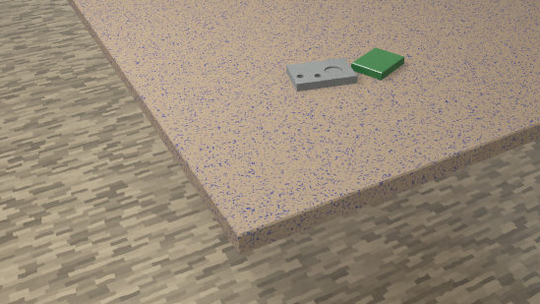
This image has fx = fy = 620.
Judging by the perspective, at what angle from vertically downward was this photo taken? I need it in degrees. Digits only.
55
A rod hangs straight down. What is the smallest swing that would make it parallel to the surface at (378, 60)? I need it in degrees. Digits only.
90
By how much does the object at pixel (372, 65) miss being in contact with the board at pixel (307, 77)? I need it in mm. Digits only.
5
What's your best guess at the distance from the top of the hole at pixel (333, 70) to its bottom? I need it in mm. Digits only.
3
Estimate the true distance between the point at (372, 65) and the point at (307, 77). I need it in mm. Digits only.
105
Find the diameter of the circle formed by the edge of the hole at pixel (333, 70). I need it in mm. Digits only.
27
